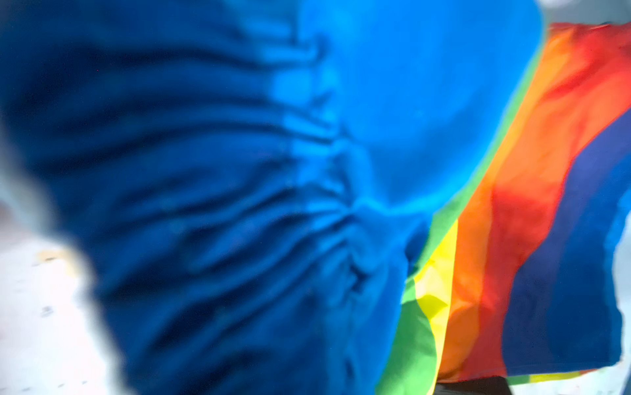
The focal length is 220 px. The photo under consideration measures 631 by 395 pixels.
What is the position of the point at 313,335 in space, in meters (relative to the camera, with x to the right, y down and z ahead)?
(0.004, 0.073, 0.143)

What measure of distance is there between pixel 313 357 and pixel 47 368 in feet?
0.476

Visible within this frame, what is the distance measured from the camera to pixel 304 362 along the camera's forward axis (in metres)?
0.075

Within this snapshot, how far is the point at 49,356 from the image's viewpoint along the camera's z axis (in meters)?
0.113

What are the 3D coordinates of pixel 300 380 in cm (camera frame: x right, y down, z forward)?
(-0.2, 5.0, 7.2)

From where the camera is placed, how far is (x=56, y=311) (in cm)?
11.1

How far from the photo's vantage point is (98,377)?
123 millimetres

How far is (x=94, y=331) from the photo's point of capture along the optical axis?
118mm

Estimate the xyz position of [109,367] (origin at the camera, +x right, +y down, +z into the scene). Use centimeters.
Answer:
(-11.1, 8.0, 12.4)

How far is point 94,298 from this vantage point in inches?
4.52

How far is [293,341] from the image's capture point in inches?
5.56

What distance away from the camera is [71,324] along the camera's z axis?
114 millimetres

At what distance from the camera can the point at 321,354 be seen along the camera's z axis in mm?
98
